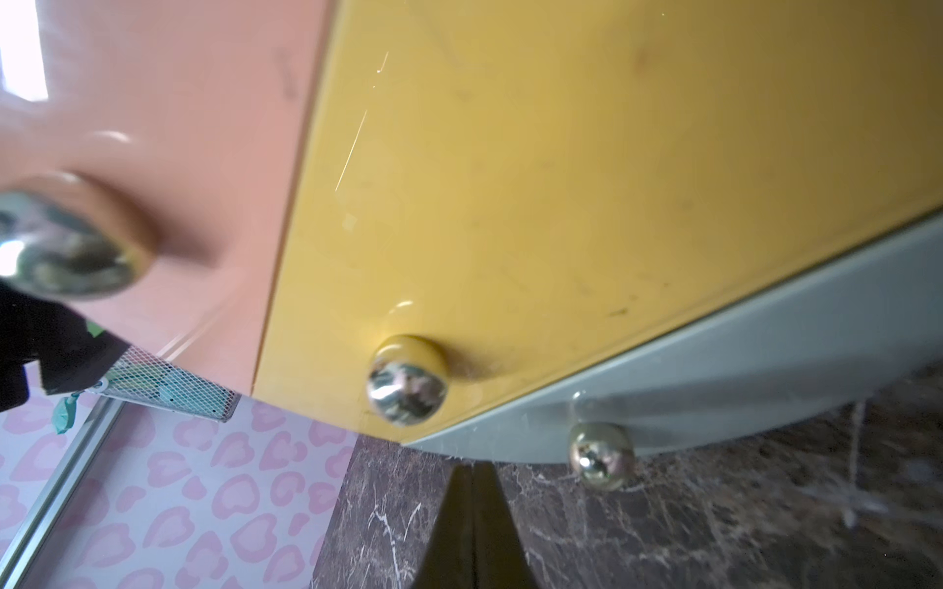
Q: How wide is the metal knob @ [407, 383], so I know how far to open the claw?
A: 2.0 cm
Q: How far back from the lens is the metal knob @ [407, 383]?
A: 8.0 cm
